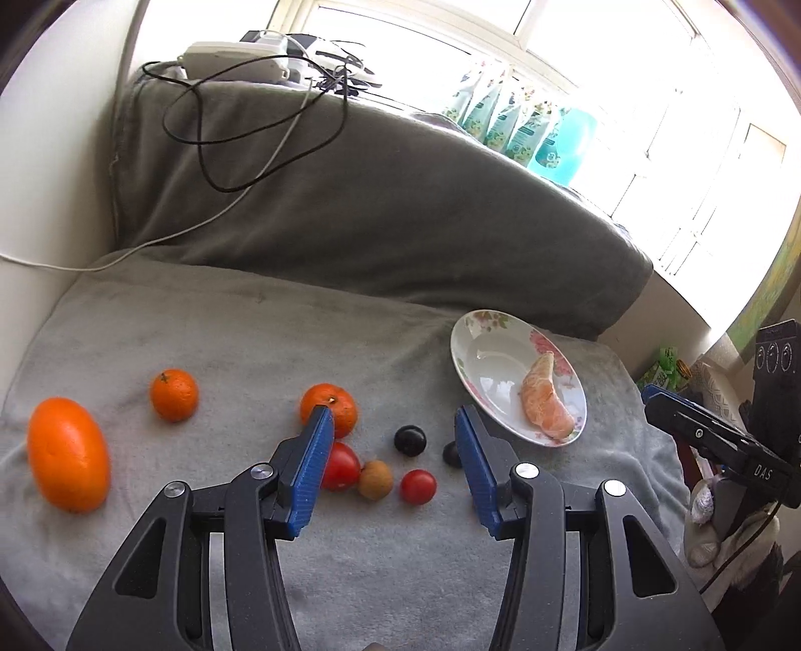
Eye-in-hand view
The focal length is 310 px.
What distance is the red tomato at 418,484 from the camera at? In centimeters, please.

Approx. 19 cm

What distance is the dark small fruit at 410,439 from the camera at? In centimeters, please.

Approx. 21 cm

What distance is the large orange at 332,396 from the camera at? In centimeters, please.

Approx. 20 cm

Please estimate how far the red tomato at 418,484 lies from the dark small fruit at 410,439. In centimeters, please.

Approx. 4 cm

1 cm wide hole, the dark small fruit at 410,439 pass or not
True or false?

False

